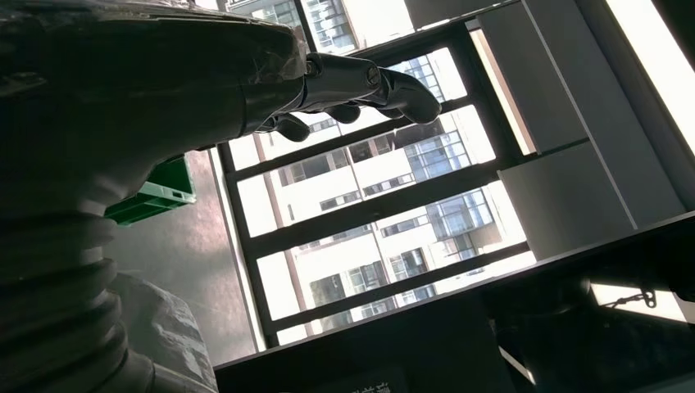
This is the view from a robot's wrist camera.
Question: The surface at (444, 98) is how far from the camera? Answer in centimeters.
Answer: It's 251.8 centimeters away.

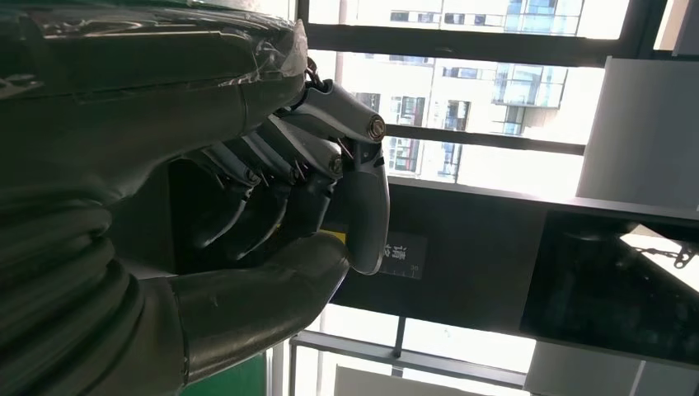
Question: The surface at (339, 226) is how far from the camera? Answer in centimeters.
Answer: It's 36.8 centimeters away.

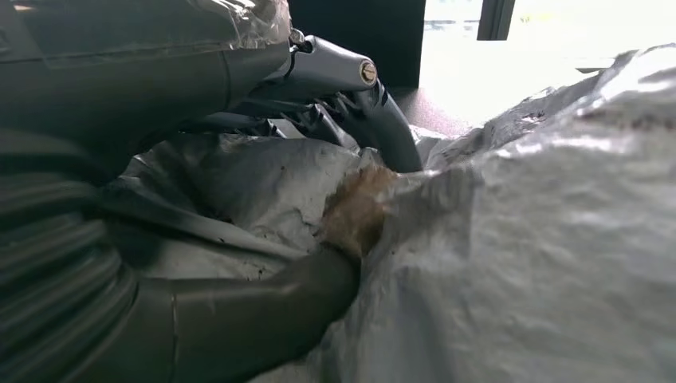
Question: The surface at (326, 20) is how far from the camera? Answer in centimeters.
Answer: It's 29.7 centimeters away.

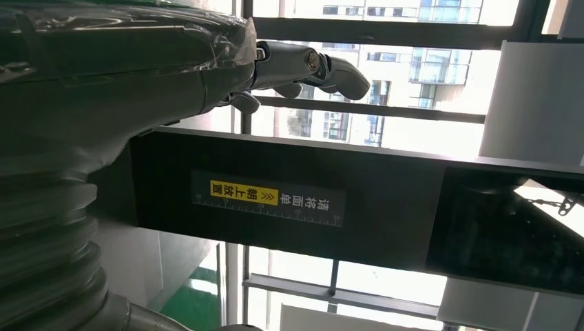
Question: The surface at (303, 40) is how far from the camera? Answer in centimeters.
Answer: It's 230.7 centimeters away.

